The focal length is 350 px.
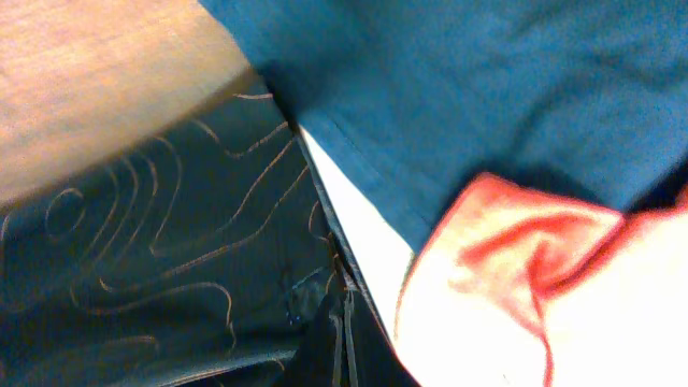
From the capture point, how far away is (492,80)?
182mm

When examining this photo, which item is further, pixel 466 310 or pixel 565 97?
pixel 466 310

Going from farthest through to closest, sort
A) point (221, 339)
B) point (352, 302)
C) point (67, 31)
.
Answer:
point (221, 339) → point (67, 31) → point (352, 302)

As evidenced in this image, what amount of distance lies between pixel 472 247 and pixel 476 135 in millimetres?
68

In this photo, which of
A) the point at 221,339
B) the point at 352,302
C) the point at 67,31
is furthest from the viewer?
the point at 221,339

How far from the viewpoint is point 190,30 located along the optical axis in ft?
0.562

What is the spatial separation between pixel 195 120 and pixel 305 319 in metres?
0.136

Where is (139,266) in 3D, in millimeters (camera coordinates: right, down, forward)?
(-130, 48, 223)

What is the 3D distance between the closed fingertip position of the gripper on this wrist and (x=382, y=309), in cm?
16.6

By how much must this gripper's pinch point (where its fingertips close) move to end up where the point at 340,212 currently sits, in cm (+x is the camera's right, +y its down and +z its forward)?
(0.0, -2.2, 12.2)

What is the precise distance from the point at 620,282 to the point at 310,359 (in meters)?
0.197

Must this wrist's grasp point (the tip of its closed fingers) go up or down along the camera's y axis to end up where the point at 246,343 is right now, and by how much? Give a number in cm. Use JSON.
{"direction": "down", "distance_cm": 6.2}

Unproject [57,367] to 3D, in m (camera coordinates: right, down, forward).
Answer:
(-0.188, 0.116, 0.229)

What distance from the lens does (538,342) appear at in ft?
0.687

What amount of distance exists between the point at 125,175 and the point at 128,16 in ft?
0.280

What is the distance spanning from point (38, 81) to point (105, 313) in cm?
14.6

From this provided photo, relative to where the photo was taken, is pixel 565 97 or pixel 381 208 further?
pixel 381 208

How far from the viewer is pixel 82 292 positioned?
0.742 ft

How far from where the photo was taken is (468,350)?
0.247 m

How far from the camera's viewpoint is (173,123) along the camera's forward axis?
189mm

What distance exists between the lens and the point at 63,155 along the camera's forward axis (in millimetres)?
192

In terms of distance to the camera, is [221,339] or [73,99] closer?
[73,99]

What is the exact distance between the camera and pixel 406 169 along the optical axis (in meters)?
0.204

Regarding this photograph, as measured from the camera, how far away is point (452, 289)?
230 mm

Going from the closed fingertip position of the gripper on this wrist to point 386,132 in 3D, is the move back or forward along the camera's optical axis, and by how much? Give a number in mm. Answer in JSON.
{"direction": "forward", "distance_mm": 100}

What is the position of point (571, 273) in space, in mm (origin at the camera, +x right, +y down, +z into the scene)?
(124, 44, 187)

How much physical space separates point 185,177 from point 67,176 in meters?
0.066
